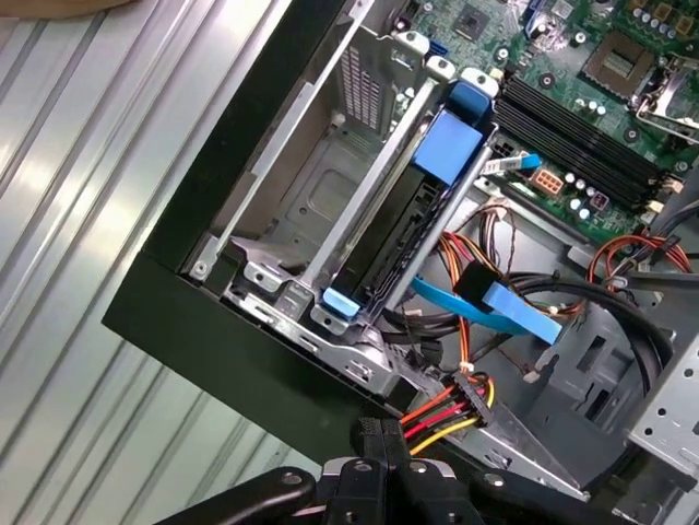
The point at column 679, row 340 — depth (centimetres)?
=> roughly 23.4 centimetres
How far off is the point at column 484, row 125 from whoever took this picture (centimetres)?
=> roughly 19.4 centimetres
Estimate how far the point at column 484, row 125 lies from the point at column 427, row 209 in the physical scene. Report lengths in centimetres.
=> roughly 4.6 centimetres
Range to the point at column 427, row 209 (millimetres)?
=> roughly 194 millimetres
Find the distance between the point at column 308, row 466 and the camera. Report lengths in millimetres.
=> roughly 355 millimetres
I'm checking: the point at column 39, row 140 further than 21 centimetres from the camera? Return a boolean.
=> true
